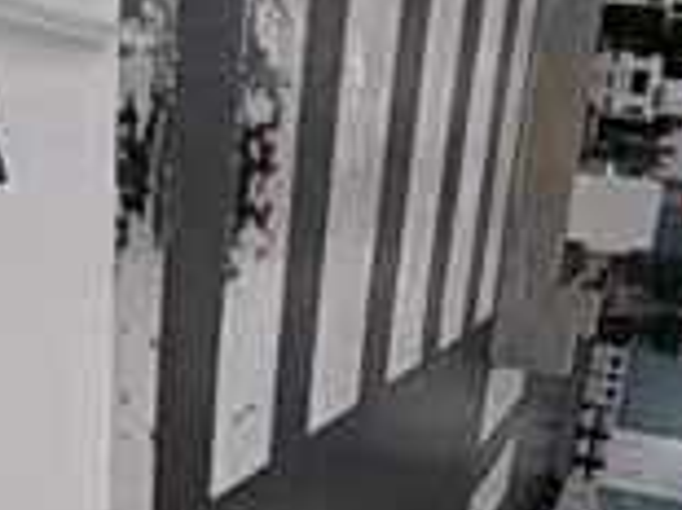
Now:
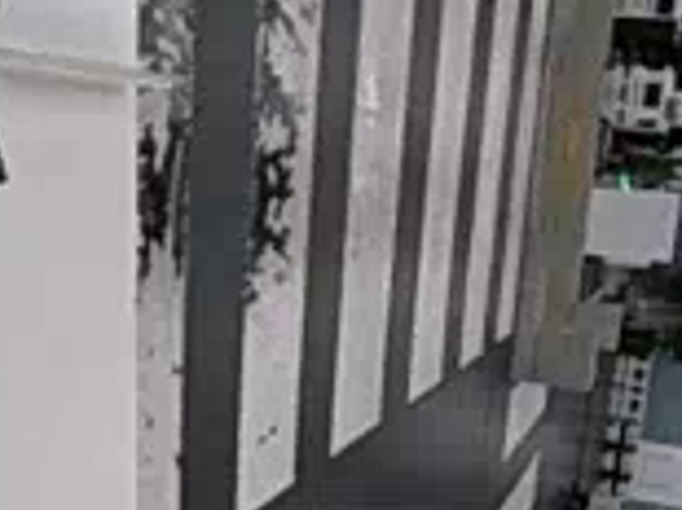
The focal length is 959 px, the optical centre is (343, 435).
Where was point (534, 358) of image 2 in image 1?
[513, 342]
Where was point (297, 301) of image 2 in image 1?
[277, 278]
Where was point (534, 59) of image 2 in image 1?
[523, 42]
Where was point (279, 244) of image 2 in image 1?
[261, 219]
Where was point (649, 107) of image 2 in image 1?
[635, 94]
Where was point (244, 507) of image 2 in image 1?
[218, 486]
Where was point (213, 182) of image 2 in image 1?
[195, 153]
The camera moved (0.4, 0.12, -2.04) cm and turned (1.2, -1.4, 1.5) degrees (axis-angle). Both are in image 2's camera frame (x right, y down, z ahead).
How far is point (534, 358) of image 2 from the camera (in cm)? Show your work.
Same point in image 1: (513, 342)
Lens distortion: small
Corrected for the turn = (513, 342) rotated by (-1.2, 1.4, -1.5) degrees = (535, 357)
Disparity in x = 535 - 534 = 1 px, too small to triangulate
Estimated depth ≈ 668.3 cm
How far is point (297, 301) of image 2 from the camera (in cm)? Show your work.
Same point in image 1: (277, 278)
Lens distortion: small
Corrected for the turn = (277, 278) rotated by (-1.2, 1.4, -1.5) degrees = (297, 300)
Disparity in y = 300 - 301 = -1 px, too small to triangulate
Estimated depth ≈ 288.5 cm
